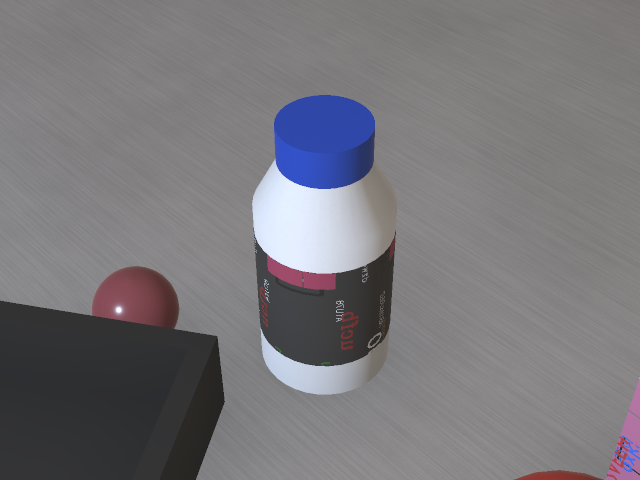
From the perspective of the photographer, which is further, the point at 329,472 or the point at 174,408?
the point at 329,472

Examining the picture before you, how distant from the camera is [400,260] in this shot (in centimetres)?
38.1

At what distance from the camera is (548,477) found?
0.802 feet

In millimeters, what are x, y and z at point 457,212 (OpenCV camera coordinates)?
(58, -12, 403)

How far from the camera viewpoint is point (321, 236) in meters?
0.284

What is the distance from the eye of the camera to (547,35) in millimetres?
512

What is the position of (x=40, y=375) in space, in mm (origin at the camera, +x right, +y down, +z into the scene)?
(-96, 47, 329)

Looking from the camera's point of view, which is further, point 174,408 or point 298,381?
point 298,381

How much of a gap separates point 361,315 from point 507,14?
0.282m

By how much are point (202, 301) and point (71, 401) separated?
0.064m

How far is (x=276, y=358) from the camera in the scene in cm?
32.9

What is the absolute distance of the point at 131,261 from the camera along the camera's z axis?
0.381 m

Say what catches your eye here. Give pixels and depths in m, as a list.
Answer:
- ball (137, 298): 0.326 m

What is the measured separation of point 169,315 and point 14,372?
5.7cm

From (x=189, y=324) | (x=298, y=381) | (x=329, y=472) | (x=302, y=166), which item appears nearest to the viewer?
(x=302, y=166)

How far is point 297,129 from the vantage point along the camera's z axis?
280 mm

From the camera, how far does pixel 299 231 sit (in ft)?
0.936

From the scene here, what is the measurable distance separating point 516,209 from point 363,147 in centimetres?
14.7
